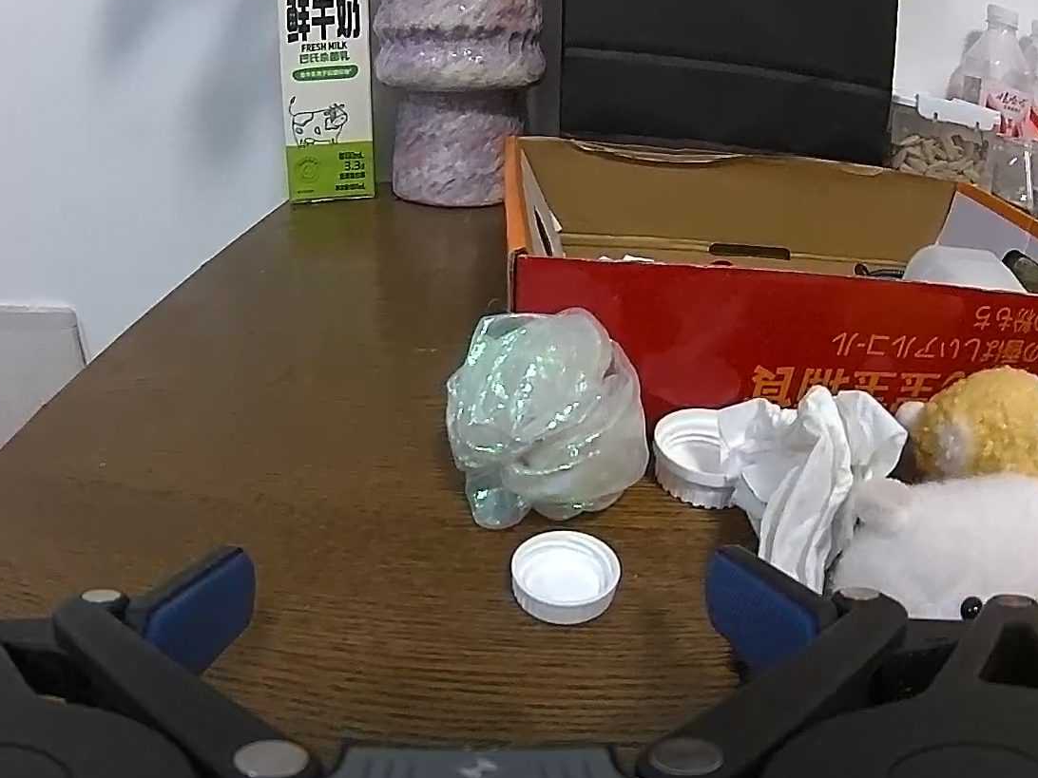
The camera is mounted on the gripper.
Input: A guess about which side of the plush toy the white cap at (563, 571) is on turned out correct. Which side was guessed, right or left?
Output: Left.
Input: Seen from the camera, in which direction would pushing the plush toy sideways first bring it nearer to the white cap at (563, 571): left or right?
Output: Left.
